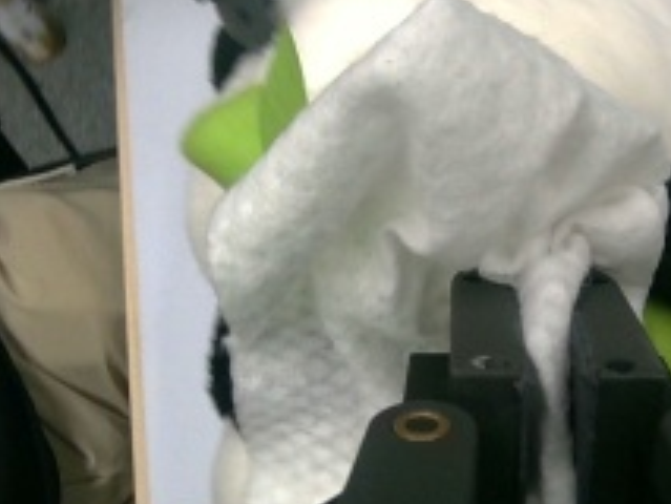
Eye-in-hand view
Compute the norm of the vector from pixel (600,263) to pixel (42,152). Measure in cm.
118.2 centimetres
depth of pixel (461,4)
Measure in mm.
87 millimetres
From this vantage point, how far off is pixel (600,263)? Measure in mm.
97 millimetres
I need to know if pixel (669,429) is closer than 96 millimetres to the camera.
yes
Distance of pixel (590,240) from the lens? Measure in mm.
95 millimetres
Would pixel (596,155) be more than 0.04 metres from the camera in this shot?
yes
